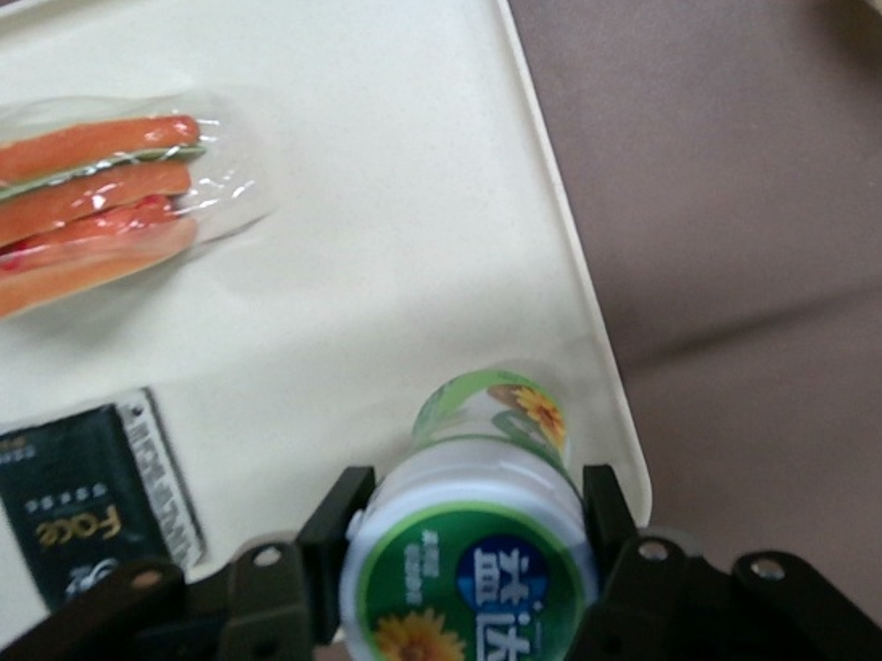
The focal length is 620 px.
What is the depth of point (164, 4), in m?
0.227
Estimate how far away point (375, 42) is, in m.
0.226
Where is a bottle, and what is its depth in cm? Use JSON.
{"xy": [475, 534], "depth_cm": 12.2}
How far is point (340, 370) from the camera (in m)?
0.243
